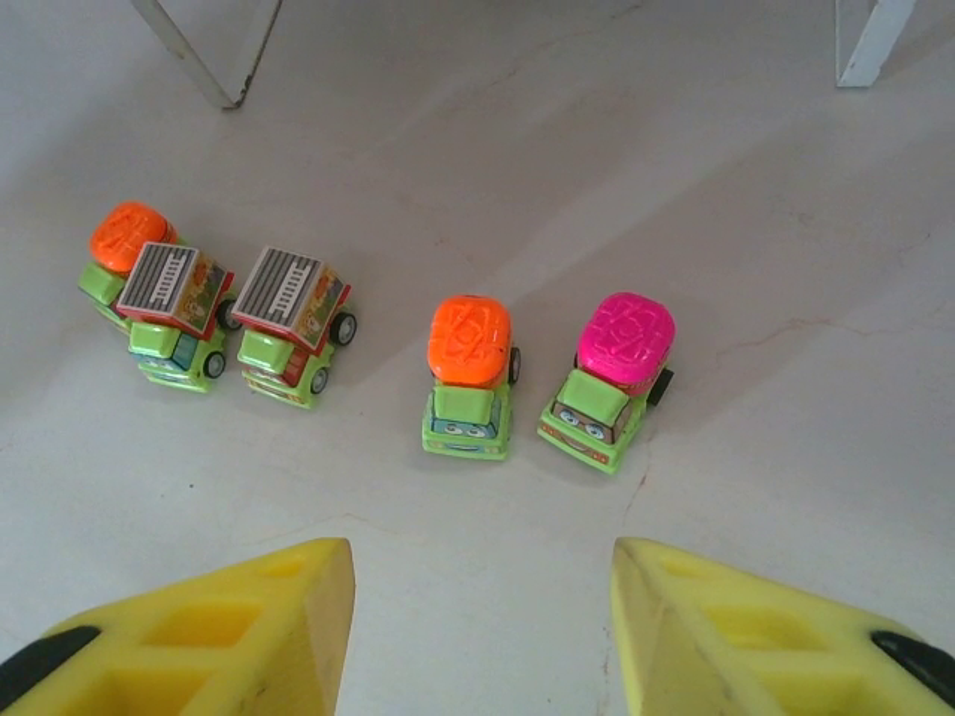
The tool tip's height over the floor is 0.103m.
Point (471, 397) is 0.030m above the floor.
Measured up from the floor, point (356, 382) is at 0.000m.
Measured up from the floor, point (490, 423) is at 0.024m.
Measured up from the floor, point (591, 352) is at 0.033m.
